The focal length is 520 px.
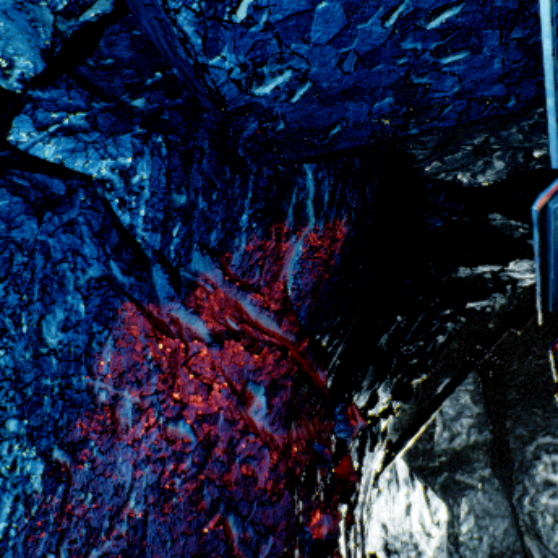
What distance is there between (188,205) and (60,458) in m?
1.02

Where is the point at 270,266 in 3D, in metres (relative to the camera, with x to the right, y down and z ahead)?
(-0.03, -0.07, 2.48)

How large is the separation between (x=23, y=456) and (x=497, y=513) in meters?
16.1

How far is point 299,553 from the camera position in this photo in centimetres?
225

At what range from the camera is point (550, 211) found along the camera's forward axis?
2467 millimetres

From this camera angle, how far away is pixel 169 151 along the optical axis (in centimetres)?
209

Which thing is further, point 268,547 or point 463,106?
point 268,547

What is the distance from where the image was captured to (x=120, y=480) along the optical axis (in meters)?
1.79

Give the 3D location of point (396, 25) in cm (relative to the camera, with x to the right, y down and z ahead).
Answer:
(30, -65, 124)

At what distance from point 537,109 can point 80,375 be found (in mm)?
2617

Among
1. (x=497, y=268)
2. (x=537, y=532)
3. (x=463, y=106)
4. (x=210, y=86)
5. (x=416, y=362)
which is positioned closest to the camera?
(x=210, y=86)

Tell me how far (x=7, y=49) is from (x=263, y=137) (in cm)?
92

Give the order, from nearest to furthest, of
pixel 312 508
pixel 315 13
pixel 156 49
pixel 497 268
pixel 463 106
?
pixel 315 13 < pixel 463 106 < pixel 156 49 < pixel 312 508 < pixel 497 268

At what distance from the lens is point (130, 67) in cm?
215

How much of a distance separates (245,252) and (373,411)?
3.40 meters

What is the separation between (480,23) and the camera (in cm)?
126

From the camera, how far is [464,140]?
3.09 metres

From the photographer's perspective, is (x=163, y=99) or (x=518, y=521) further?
(x=518, y=521)

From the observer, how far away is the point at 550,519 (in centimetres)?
1417

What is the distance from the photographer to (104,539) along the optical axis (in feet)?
5.64

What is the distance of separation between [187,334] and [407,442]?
841 cm

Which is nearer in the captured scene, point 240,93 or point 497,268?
point 240,93

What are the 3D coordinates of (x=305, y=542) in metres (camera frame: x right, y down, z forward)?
(0.13, 1.11, 2.31)
